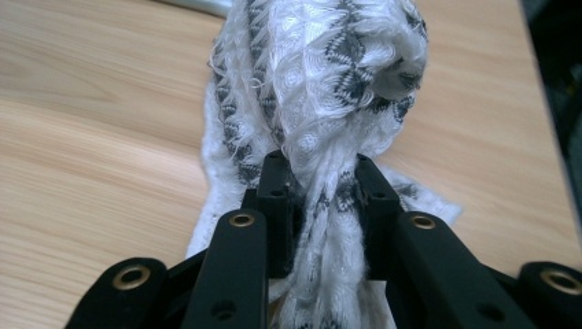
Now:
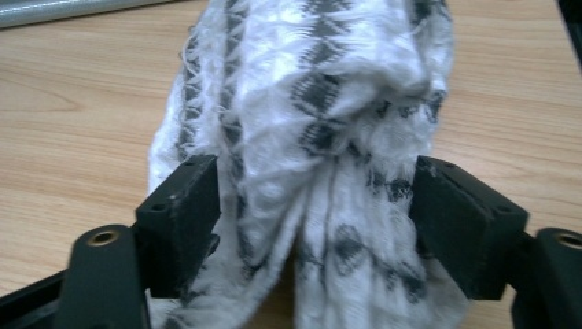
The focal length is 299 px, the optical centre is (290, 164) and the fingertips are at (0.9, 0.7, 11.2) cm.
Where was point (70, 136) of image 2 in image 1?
[103, 124]
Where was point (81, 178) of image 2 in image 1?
[111, 164]
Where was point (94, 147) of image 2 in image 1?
[121, 136]
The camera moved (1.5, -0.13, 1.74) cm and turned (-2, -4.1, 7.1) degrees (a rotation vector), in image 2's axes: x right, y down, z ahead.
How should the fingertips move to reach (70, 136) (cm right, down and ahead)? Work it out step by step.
Same point in image 1: (103, 124)
Lens distortion: small
Without the rotation = (103, 124) rotated by (2, 4.1, -7.1) degrees = (127, 137)
Parallax in x = 127 − 70 = 57 px
Pixels from centre = 127 − 290 = -163 px
Depth = (focal length × move right − pixels from centre × move ahead) ÷ parallax = (299 × 1.5 − (-163) × 1.74) ÷ 57 = (448.5 − (-283.62)) ÷ 57 = 732.12 ÷ 57 = 12.8 cm
Right of the camera = (x − centre x) × depth ÷ focal length = (70 − 290) × 12.8 ÷ 299 = -9.4 cm
Down from the camera = (y − centre y) × depth ÷ focal length = (136 − 164) × 12.8 ÷ 299 = -1.2 cm
From the fingertips = (right, down, depth) − fingertips = (-9.4, -1.2, 12.8) − (0.9, 0.7, 11.2) = (-10.3, -1.9, 1.6) cm
Would the fingertips close on that exact spot? no
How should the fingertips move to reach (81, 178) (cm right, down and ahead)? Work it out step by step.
Same point in image 1: (111, 164)
Lens distortion: small
Without the rotation = (111, 164) rotated by (2, 4.1, -7.1) degrees = (140, 174)
Parallax in x = 140 − 81 = 59 px
Pixels from centre = 140 − 290 = -150 px
Depth = (focal length × move right − pixels from centre × move ahead) ÷ parallax = (299 × 1.5 − (-150) × 1.74) ÷ 59 = (448.5 − (-261)) ÷ 59 = 709.5 ÷ 59 = 12.0 cm
Right of the camera = (x − centre x) × depth ÷ focal length = (81 − 290) × 12.0 ÷ 299 = -8.4 cm
Down from the camera = (y − centre y) × depth ÷ focal length = (178 − 164) × 12.0 ÷ 299 = 0.6 cm
From the fingertips = (right, down, depth) − fingertips = (-8.4, 0.6, 12.0) − (0.9, 0.7, 11.2) = (-9.3, -0.1, 0.8) cm
Would the fingertips close on that exact spot? no
